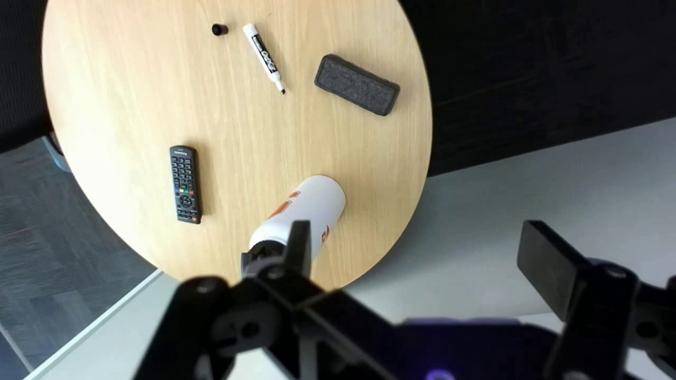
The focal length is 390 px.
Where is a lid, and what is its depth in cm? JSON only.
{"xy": [266, 248], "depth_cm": 51.1}
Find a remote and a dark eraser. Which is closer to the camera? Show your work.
Remote: at (185, 183), depth ≈ 74.1 cm
Dark eraser: at (357, 84), depth ≈ 59.1 cm
Comparison: 59.1 < 74.1
Answer: dark eraser
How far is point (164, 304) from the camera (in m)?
1.07
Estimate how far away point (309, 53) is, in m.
0.61
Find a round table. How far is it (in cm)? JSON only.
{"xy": [121, 89], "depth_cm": 72.4}
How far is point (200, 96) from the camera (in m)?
0.69
